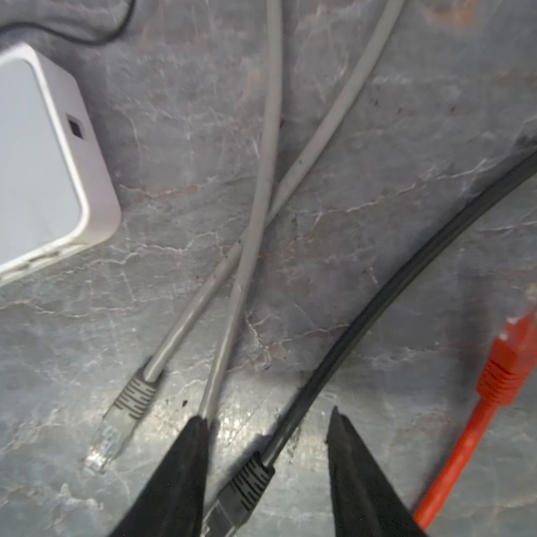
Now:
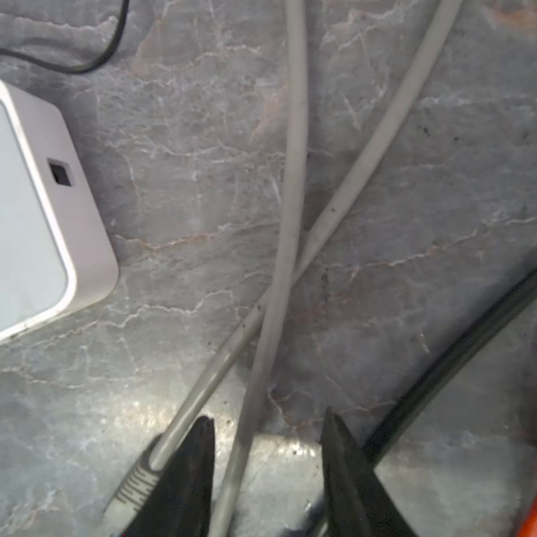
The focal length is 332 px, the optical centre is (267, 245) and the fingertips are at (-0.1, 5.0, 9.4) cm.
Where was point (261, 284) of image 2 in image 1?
[242, 227]
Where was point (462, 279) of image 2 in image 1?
[403, 223]
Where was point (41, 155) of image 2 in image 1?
[62, 110]
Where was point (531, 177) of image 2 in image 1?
[457, 142]
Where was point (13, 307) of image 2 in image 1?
[33, 235]
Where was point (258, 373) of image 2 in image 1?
[237, 300]
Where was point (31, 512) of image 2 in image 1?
[36, 428]
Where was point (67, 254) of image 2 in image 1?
[82, 191]
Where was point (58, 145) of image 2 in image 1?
[74, 105]
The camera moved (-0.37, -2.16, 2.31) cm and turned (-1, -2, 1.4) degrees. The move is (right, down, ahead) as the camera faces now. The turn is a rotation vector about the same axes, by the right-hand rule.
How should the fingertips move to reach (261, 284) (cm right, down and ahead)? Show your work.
In image 1: (242, 227)
Lens distortion: small
Without the rotation = (242, 227) rotated by (1, 2, -1.4) degrees = (253, 222)
Parallax in y = 222 - 284 = -62 px
Pixels from centre = 222 - 245 = -23 px
Depth = (focal length * move down - pixels from centre * move ahead) / parallax = (332 * (-2.16) - (-23) * 2.31) / (-62) = (-717.12 - (-53.13)) / (-62) = -663.99 / (-62) = 10.7 cm
Right of the camera = (x - centre x) * depth / focal length = (261 - 267) * 10.7 / 332 = -0.2 cm
Down from the camera = (y - centre y) * depth / focal length = (284 - 245) * 10.7 / 332 = 1.3 cm
From the fingertips = (right, down, depth) - fingertips = (-0.2, 1.3, 10.7) - (-0.1, 5.0, 9.4) = (-0.1, -3.7, 1.3) cm
Is that point where the fingertips would close? no
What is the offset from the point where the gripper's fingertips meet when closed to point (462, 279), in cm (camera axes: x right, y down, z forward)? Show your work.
In image 1: (403, 223)
Lens distortion: small
Without the rotation = (403, 223) rotated by (1, 2, -1.4) degrees = (416, 213)
Parallax in y = 213 - 279 = -66 px
Pixels from centre = 213 - 245 = -32 px
Depth = (focal length * move down - pixels from centre * move ahead) / parallax = (332 * (-2.16) - (-32) * 2.31) / (-66) = (-717.12 - (-73.92)) / (-66) = -643.2 / (-66) = 9.7 cm
Right of the camera = (x - centre x) * depth / focal length = (462 - 267) * 9.7 / 332 = 5.7 cm
Down from the camera = (y - centre y) * depth / focal length = (279 - 245) * 9.7 / 332 = 1.0 cm
From the fingertips = (right, down, depth) - fingertips = (5.7, 1.0, 9.7) - (-0.1, 5.0, 9.4) = (5.8, -4.0, 0.3) cm
Is that point where the fingertips would close? no
